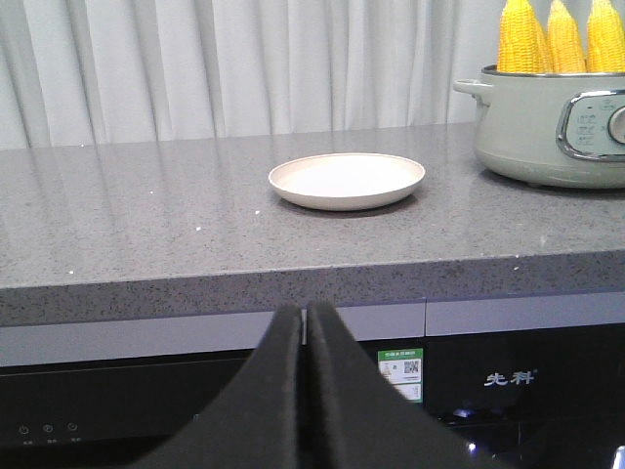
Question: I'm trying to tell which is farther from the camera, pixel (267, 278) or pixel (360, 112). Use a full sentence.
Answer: As for pixel (267, 278) and pixel (360, 112), the farther away is pixel (360, 112).

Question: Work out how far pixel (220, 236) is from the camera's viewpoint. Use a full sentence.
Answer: The distance between the camera and pixel (220, 236) comes out to 0.516 m.

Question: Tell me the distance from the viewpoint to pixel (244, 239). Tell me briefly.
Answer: Pixel (244, 239) lies at roughly 0.503 m from the camera.

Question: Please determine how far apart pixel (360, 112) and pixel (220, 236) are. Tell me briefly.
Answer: The distance from pixel (360, 112) to pixel (220, 236) is 0.602 m.

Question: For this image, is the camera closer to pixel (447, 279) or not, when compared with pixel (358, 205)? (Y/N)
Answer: Y

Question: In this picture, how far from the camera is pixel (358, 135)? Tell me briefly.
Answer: The depth of pixel (358, 135) is 0.976 m.

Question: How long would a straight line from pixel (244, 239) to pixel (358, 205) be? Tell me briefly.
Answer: The straight-line distance between pixel (244, 239) and pixel (358, 205) is 0.132 m.

